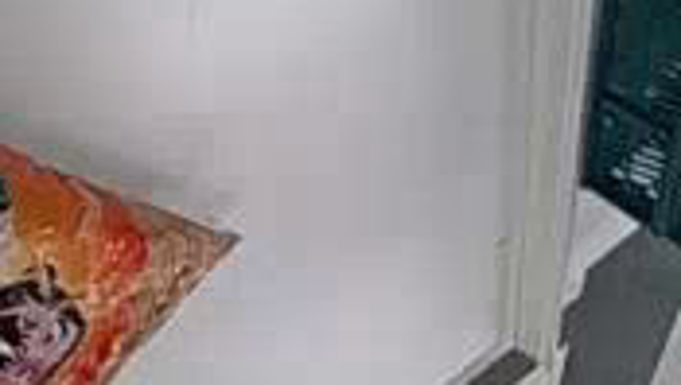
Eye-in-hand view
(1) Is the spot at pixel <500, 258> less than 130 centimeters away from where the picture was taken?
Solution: Yes.
